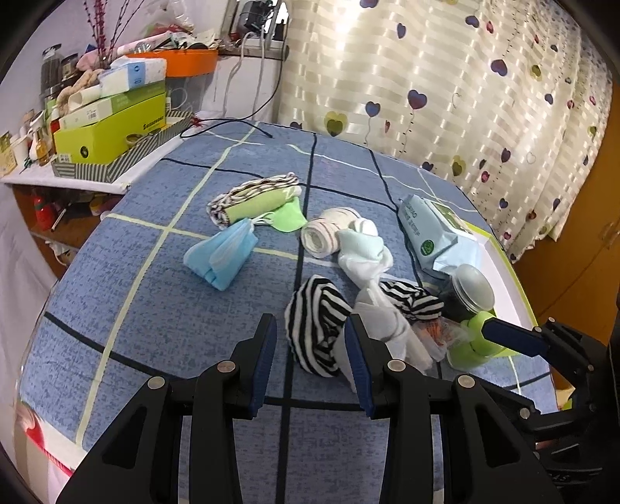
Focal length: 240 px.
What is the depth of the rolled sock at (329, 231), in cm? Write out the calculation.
Real size ~ 7.7 cm
Edges: (302, 243), (363, 217)
Size in the image = sqrt((363 - 302)**2 + (243 - 217)**2) = 66 px
Distance = focal length * real size / size in the image = 240 * 7.7 / 66 = 28.0 cm
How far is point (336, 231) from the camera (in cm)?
25.8
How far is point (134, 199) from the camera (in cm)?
26.3
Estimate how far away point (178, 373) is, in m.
0.155
